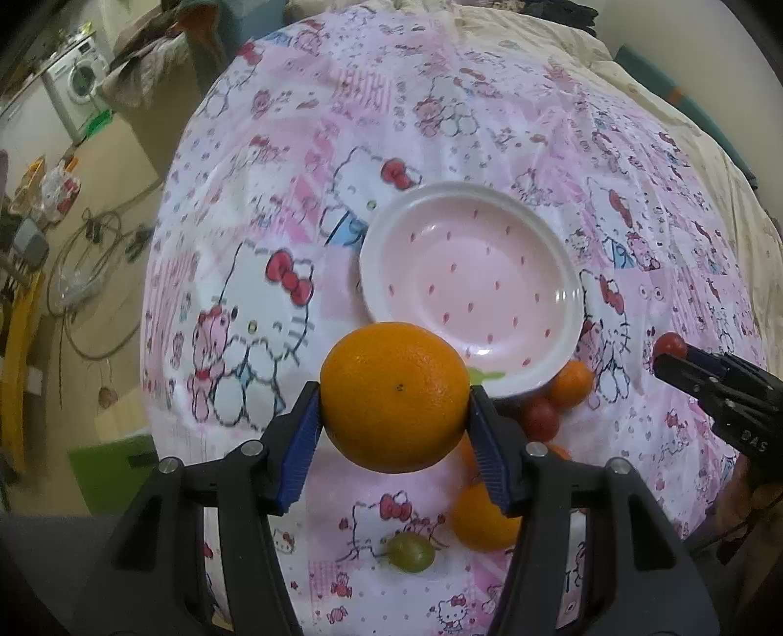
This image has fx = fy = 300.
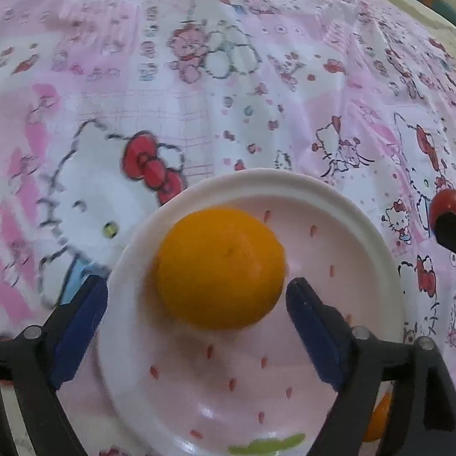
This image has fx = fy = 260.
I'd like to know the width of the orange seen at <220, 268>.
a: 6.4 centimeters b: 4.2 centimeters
a: 6.4 centimeters
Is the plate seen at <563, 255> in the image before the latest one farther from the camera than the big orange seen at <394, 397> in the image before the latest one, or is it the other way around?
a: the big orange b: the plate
b: the plate
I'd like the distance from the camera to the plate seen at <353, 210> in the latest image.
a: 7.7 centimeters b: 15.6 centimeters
b: 15.6 centimeters
